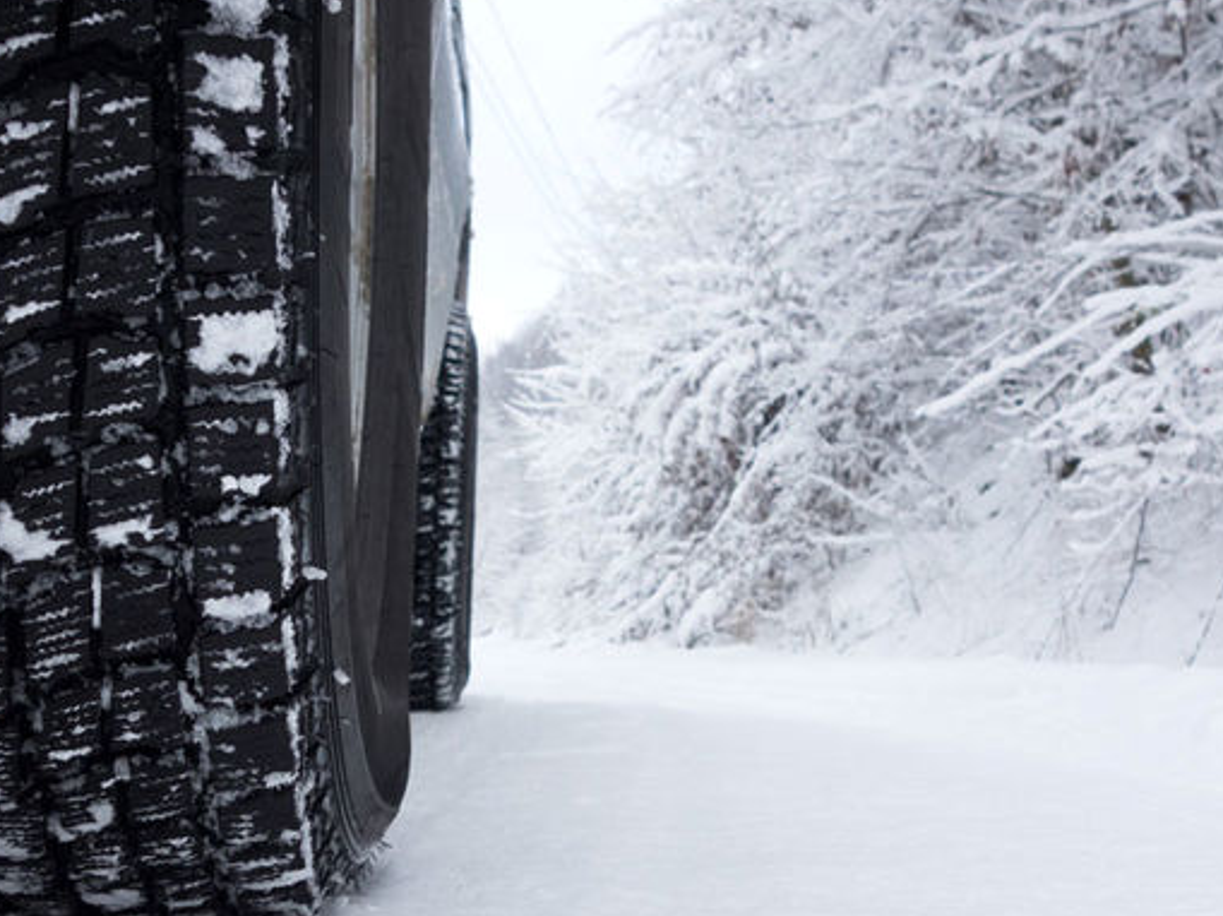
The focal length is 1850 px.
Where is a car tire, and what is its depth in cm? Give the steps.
Pixel: (448, 525)
Endpoints: (438, 708), (457, 301)
Apparent span = sqrt((457 - 438)^2 + (708 - 301)^2) = 407 px
True span ≈ 45.7 cm
Depth = focal length * true span / apparent span = 1850 * 45.7 / 407 = 207.7 cm
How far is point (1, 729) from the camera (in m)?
0.934
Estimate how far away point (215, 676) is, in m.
0.938
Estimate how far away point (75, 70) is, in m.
0.881
